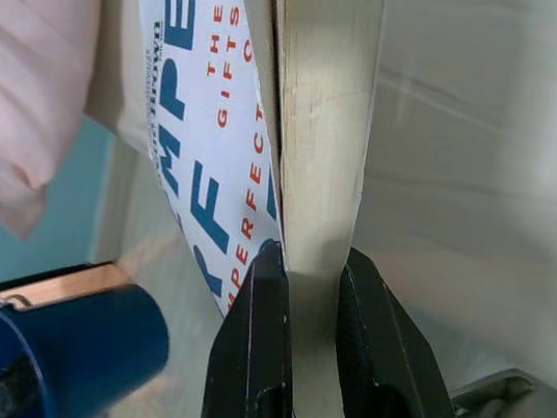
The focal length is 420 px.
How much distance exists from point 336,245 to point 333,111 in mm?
26

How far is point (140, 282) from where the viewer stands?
0.992 meters

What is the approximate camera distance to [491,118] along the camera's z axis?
0.529 ft

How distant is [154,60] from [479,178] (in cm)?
15.8

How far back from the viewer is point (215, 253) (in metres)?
0.162

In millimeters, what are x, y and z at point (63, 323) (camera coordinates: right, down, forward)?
(-429, 229, 827)

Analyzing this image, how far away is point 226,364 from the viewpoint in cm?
6.7

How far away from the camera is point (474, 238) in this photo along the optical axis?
172mm

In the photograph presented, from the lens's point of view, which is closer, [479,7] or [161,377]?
[479,7]

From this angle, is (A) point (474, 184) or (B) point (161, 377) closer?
(A) point (474, 184)

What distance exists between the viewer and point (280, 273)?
8.3 cm

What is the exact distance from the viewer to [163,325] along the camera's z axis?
0.994 m

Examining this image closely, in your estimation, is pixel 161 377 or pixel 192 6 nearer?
pixel 192 6

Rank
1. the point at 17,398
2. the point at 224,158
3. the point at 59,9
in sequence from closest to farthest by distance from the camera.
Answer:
the point at 224,158
the point at 59,9
the point at 17,398

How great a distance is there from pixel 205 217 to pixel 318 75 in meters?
0.106

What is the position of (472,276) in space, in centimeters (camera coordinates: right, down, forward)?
(8.1, 2.8, 17.6)

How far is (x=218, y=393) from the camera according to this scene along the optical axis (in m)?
0.063

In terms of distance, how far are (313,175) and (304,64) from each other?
1.9 centimetres

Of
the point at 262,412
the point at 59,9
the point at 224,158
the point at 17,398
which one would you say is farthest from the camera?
the point at 17,398

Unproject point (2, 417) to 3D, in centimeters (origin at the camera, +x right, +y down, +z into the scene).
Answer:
(-57.4, 43.3, 86.4)

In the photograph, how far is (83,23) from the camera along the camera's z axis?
27.2 cm

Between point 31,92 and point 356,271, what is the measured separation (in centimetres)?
26.6

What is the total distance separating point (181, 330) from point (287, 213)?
3.068 ft
